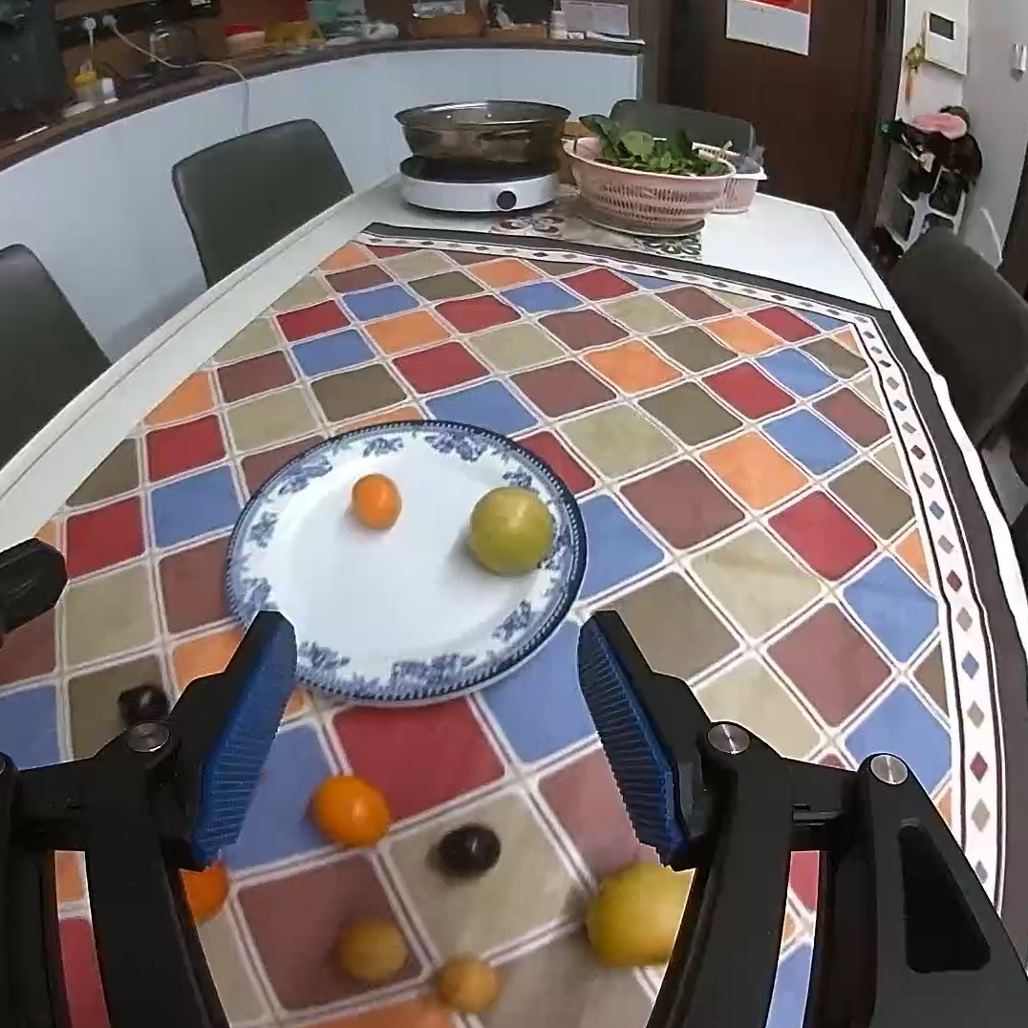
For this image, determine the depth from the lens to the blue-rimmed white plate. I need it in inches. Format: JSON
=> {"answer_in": 13}
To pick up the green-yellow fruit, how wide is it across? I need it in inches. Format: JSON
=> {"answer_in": 2}
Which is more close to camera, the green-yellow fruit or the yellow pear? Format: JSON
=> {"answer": "yellow pear"}
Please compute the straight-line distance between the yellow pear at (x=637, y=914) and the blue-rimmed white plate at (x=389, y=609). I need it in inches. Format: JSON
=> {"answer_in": 8}
